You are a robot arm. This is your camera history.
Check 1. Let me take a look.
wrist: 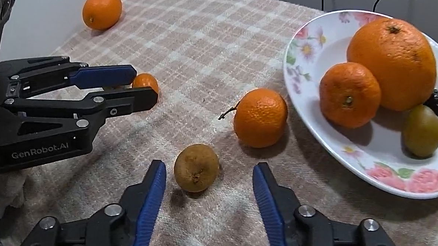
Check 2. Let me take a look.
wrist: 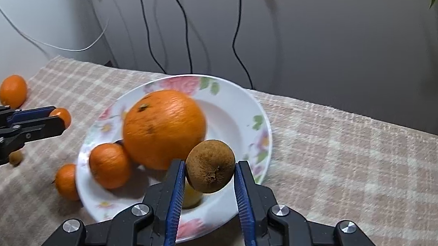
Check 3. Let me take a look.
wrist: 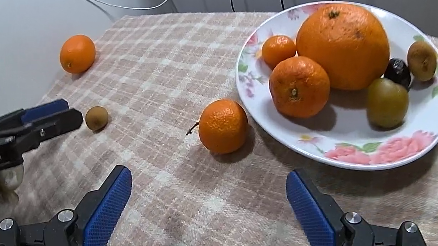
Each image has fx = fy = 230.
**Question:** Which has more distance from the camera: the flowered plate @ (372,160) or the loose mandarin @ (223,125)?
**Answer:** Between the loose mandarin @ (223,125) and the flowered plate @ (372,160), the greater distance from the camera belongs to the loose mandarin.

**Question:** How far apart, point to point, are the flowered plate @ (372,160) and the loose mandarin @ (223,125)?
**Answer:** The loose mandarin @ (223,125) lies at a distance from the flowered plate @ (372,160) of about 0.092 meters.

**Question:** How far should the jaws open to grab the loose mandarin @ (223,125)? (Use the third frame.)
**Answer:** To fit around the loose mandarin @ (223,125), the fingers should spread 0.033 meters.

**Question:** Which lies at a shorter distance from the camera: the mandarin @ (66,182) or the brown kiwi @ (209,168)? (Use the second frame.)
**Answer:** Between the brown kiwi @ (209,168) and the mandarin @ (66,182), the nearer to the camera turns out to be the brown kiwi.

